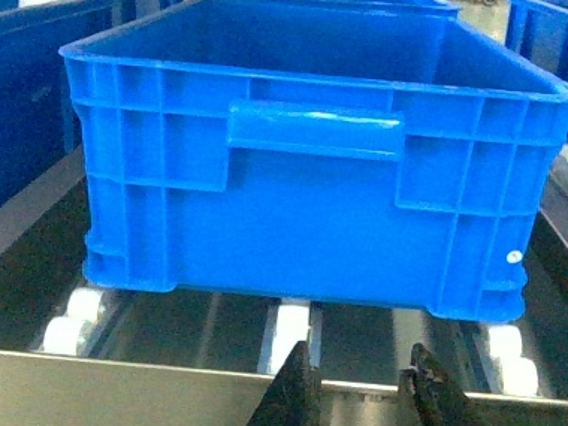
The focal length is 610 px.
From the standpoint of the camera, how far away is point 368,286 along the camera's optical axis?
0.400 m

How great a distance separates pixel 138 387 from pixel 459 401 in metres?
0.269

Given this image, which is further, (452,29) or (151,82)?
(452,29)

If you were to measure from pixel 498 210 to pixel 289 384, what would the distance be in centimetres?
30.3

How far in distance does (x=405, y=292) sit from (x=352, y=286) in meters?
0.036

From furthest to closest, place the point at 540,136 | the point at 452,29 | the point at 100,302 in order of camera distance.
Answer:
the point at 452,29, the point at 100,302, the point at 540,136

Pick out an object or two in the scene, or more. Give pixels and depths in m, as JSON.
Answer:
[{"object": "rail", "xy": [44, 383], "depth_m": 0.332}, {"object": "tray", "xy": [313, 218], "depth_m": 0.380}, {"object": "crate", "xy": [313, 151], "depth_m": 0.337}]

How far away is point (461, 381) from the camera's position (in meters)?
0.405

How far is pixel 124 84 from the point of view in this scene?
1.139 ft

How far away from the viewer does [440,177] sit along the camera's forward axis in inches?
14.13

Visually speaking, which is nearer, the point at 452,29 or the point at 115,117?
the point at 115,117

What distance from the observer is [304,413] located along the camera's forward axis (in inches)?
3.21

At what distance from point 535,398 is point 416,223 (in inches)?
4.82

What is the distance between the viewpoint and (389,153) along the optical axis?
1.095ft

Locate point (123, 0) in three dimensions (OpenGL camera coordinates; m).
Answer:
(-0.190, 0.252, -0.717)

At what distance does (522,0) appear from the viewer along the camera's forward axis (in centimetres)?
101.5

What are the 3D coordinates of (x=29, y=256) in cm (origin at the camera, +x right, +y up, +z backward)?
(-18.4, -3.2, -44.2)

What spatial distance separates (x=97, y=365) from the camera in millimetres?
323
